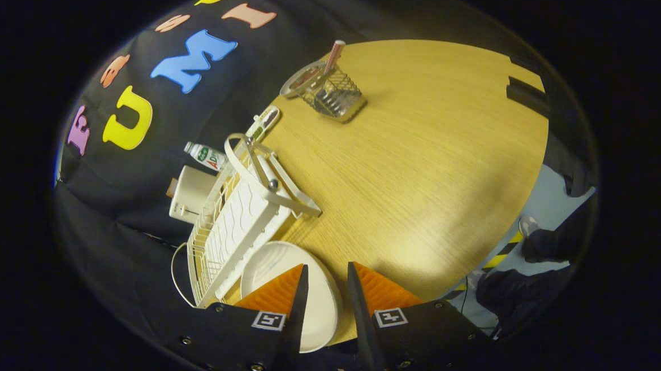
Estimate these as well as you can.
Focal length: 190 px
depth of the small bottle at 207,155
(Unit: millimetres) The depth is 444 millimetres.
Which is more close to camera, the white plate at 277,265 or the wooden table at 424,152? Closer: the wooden table
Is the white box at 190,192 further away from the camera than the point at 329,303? yes
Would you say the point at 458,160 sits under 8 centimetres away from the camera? no
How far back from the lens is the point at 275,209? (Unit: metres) The depth is 0.183 metres.
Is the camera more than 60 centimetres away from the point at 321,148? no
